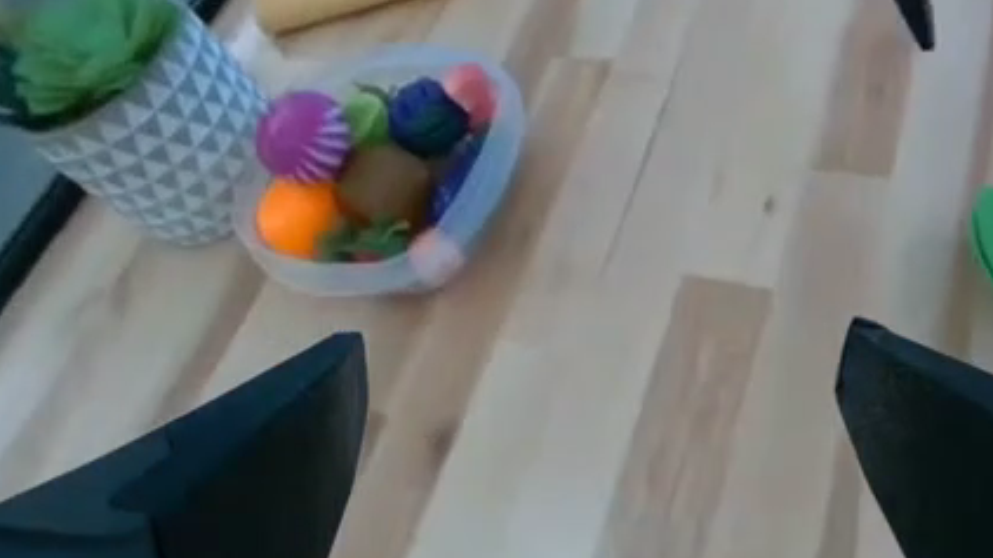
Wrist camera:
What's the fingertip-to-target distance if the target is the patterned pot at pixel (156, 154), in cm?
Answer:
The fingertips are 43.0 centimeters from the patterned pot.
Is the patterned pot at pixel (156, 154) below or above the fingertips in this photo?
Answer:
The patterned pot at pixel (156, 154) appears above the fingertips in the photo.
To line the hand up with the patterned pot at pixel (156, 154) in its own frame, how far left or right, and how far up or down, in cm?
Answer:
The alignment correction needed for the patterned pot at pixel (156, 154) in the tool frame is 23.8 centimeters to the left and 6.0 centimeters down.
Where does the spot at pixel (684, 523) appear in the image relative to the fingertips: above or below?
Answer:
In the image, the spot at pixel (684, 523) is below the fingertips.
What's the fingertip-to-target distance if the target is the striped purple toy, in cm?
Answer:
The fingertips are 35.4 centimeters from the striped purple toy.
